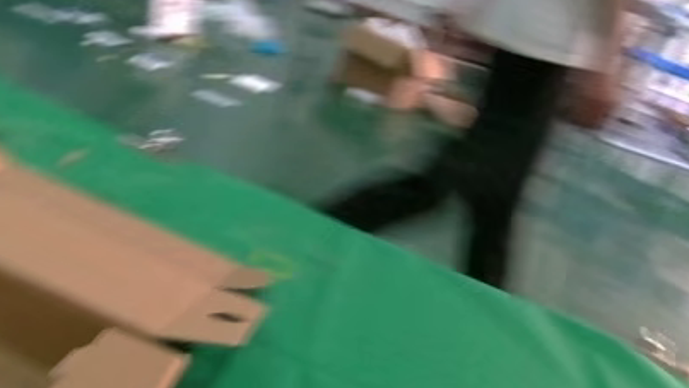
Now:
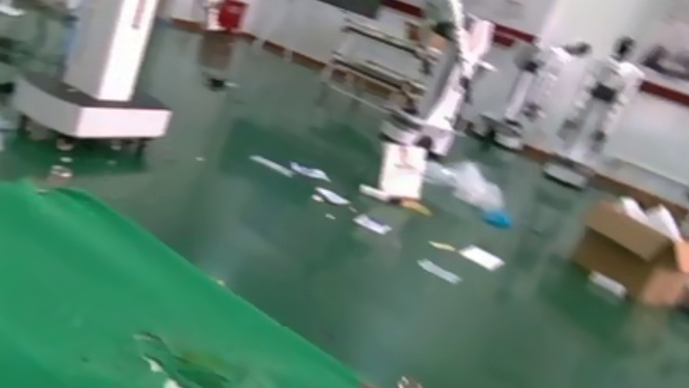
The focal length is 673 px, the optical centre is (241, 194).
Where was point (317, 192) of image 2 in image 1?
[86, 37]
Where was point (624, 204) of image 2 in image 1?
[370, 22]
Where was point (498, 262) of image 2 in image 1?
[267, 86]
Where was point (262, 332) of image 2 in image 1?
[23, 105]
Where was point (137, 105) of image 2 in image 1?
out of view
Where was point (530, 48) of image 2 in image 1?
out of view
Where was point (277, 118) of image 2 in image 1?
out of view
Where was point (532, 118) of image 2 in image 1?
out of view
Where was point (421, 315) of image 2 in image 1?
[201, 139]
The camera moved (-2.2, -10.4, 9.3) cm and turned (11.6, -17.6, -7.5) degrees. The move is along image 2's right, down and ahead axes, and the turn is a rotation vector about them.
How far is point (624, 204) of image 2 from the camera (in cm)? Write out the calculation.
Match in image 1: (370, 22)
Lens distortion: small
Corrected for the turn = (370, 22) rotated by (-11.6, 17.6, 7.5) degrees = (613, 185)
Shift in y = 185 - 204 = -19 px
Pixels from centre = 185 - 194 = -9 px
Depth = (focal length * move down - pixels from centre * move ahead) / shift = (673 * (-10.4) - (-9) * 9.3) / (-19) = (-6999.2 - (-83.7)) / (-19) = -6915.5 / (-19) = 364.0 cm
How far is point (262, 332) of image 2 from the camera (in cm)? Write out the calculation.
Match in image 1: (23, 105)
Lens distortion: small
Corrected for the turn = (23, 105) rotated by (-11.6, 17.6, 7.5) degrees = (242, 230)
Shift in y = 230 - 332 = -102 px
Pixels from centre = 230 - 194 = 36 px
Depth = (focal length * move down - pixels from centre * move ahead) / shift = (673 * (-10.4) - 36 * 9.3) / (-102) = (-6999.2 - 334.8) / (-102) = -7334 / (-102) = 71.9 cm
